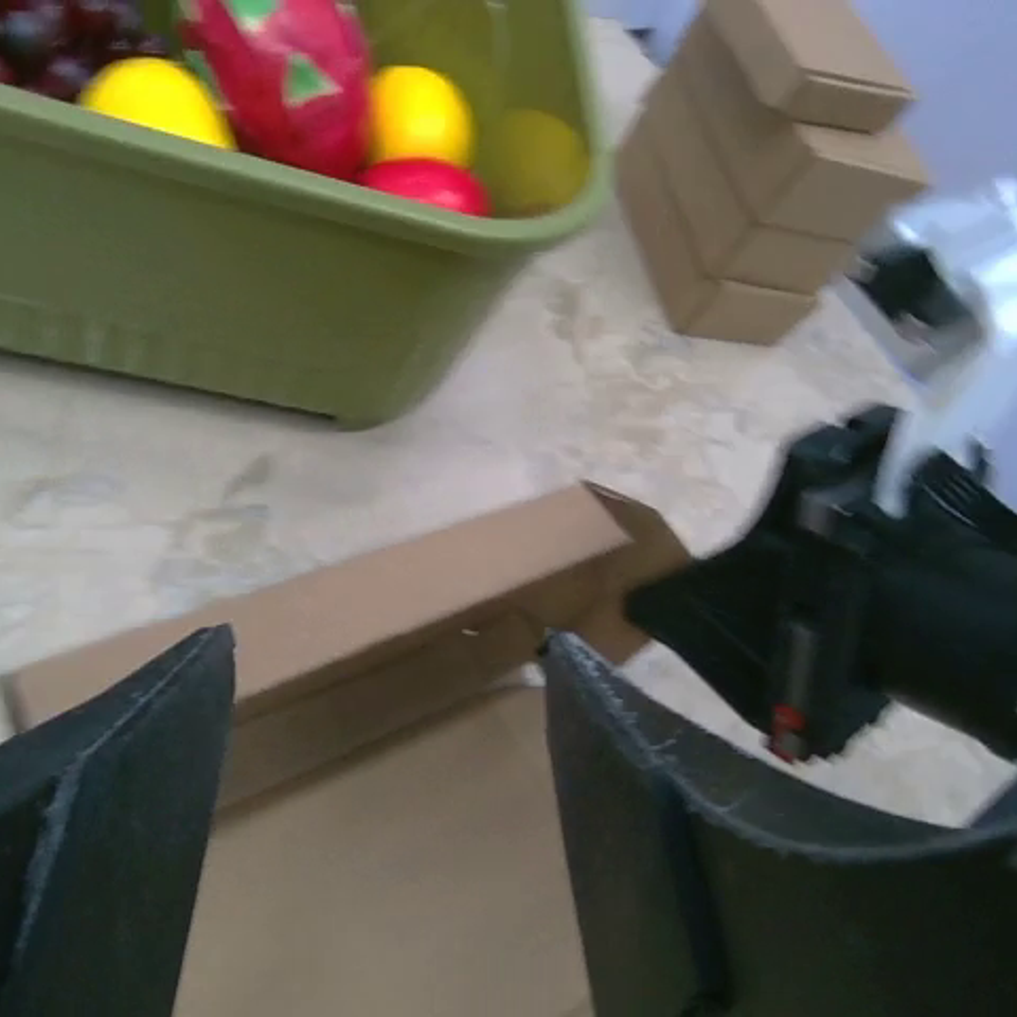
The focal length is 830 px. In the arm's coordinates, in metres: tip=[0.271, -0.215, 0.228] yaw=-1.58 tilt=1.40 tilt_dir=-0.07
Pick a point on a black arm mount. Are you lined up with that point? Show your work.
Black arm mount: at (846, 609)
Where the gripper would land, going straight down: (228, 848)
Error right in the picture ≈ 0.132 m
Error up in the picture ≈ 0.035 m
Picture right, in the arm's axes = (cos(yaw), sin(yaw)) = (cos(-1.58), sin(-1.58)) = (-0.009, -1.000)
Picture up, in the arm's axes = (-sin(yaw), cos(yaw)) = (1.000, -0.009)
Move = error right × picture right + error up × picture up = 0.132 × (-0.009, -1.000) + 0.035 × (1.000, -0.009) = (0.034, -0.132) m
Target = tip + move = (0.271, -0.215) + (0.034, -0.132) = (0.305, -0.347) m
Length of the move = √(0.034² + (-0.132)²) = 0.136 m
Lined up (within 0.02 m)? 0.136 ≥ 0.02, so no
